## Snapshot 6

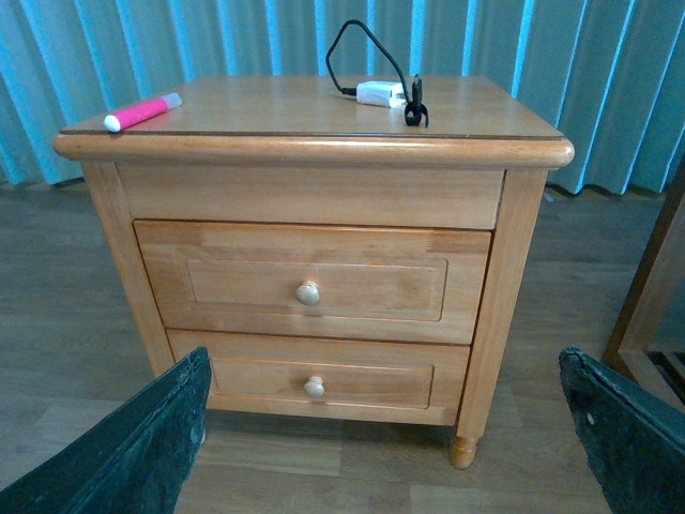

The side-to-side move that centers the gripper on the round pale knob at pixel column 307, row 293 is 4.6 centimeters to the left.
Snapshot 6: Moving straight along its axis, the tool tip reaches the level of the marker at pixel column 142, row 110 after 37.3 centimeters.
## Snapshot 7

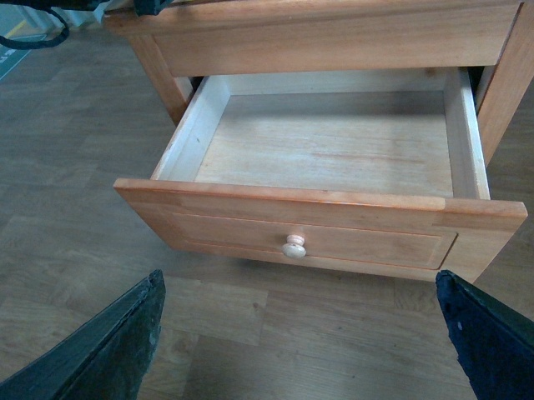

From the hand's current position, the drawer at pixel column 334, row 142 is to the right.
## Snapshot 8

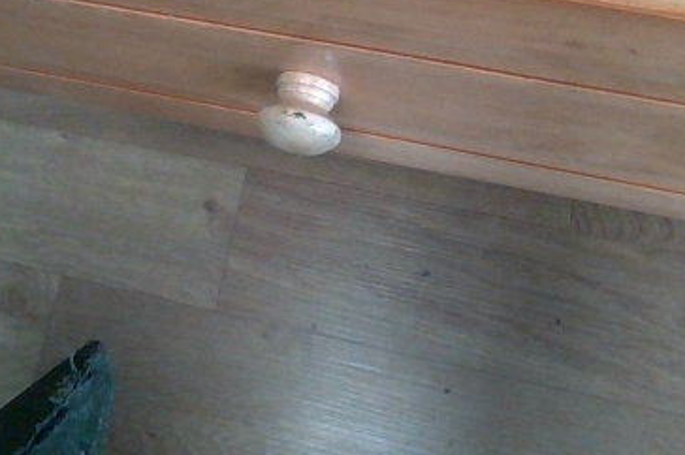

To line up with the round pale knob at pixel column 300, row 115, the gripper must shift left.
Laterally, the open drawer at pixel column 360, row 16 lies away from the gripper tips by 0.4 centimeters to the left.
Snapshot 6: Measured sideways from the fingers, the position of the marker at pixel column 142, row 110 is 21.4 centimeters to the left.
